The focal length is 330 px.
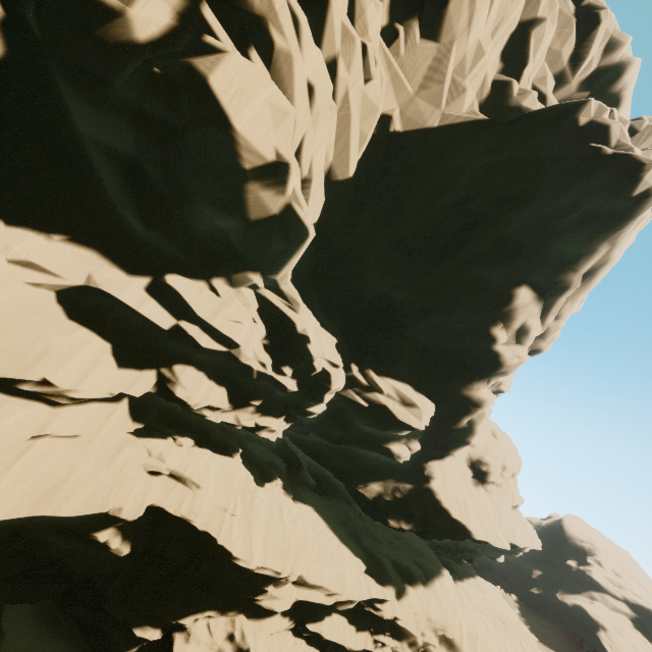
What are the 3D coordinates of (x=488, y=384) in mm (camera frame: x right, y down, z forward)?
(12414, 4475, 24906)

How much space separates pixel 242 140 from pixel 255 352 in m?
8.07

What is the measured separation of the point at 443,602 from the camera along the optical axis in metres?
23.2

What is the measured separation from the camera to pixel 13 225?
23.8ft

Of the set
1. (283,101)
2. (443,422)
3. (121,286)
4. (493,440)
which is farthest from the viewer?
(493,440)

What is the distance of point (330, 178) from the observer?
569 inches

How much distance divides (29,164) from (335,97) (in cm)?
938

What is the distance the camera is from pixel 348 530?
2464cm

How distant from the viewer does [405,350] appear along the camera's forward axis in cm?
2158

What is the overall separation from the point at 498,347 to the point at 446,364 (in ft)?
12.3

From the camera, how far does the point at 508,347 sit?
2345cm

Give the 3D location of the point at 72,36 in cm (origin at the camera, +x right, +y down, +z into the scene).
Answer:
(-483, -553, 622)

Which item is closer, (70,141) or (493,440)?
(70,141)

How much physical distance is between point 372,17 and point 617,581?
90846 mm

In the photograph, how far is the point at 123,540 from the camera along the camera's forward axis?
1172 cm

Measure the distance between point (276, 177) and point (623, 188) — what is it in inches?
830

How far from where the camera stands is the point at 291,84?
8.03 meters

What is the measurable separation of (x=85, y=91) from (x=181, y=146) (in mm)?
2153

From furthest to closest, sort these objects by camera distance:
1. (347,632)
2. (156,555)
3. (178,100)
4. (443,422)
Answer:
(443,422) → (347,632) → (156,555) → (178,100)

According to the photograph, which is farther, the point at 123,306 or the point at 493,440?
the point at 493,440

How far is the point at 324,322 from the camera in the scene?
18672 mm

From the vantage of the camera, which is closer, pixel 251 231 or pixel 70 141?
pixel 70 141

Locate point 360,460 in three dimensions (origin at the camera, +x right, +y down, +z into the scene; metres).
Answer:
(2.77, 10.96, 26.47)
